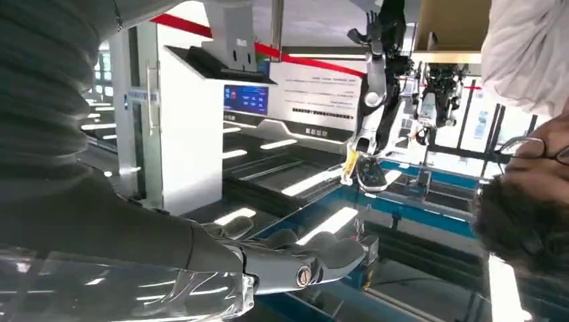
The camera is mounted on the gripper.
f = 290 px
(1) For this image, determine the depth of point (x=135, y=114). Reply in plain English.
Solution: Around 3.63m.
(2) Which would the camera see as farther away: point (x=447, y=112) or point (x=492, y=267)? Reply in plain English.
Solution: Point (x=447, y=112), I'd say.
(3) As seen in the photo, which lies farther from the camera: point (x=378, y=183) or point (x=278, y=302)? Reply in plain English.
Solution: The more distant is point (x=278, y=302).
